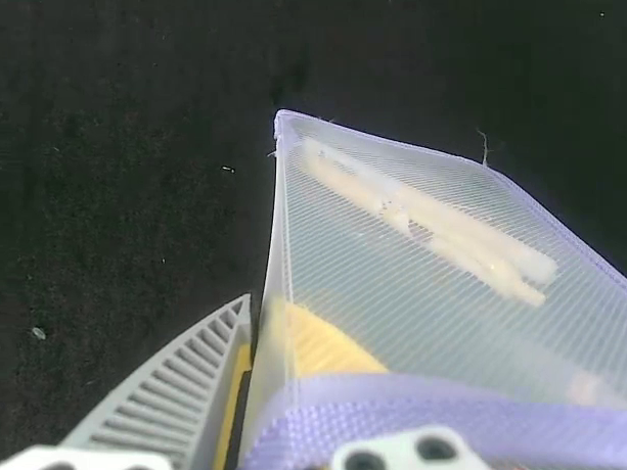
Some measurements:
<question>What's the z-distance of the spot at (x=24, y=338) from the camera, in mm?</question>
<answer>243</answer>
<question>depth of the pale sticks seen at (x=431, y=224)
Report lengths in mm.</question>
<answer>243</answer>
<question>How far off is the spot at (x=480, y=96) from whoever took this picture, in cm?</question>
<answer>26.2</answer>
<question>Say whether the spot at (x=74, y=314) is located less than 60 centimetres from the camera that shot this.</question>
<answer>yes</answer>
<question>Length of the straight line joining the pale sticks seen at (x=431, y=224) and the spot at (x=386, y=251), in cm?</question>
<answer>3.2</answer>
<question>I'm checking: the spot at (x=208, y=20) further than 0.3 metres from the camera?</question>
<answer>no</answer>
